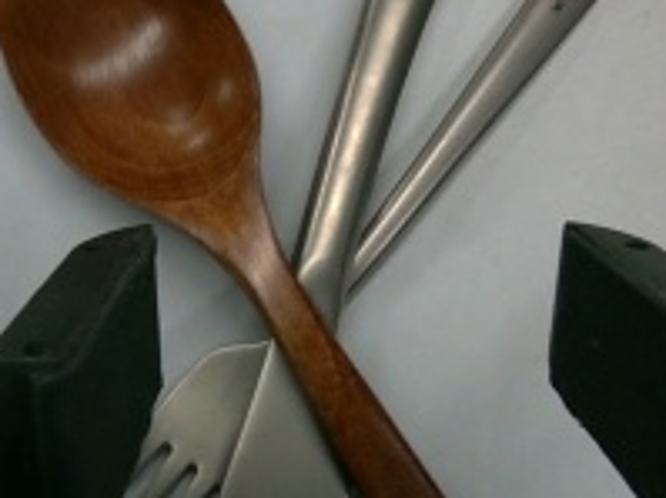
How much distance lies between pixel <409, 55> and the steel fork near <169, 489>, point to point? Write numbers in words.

Ten centimetres

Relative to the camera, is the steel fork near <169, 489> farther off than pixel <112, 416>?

Yep

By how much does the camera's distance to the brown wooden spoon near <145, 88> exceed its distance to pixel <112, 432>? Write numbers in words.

Five centimetres

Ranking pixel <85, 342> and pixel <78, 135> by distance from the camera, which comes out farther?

Pixel <78, 135>

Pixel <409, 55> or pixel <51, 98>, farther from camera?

Pixel <409, 55>

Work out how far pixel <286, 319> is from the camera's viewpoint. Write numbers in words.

Twelve centimetres

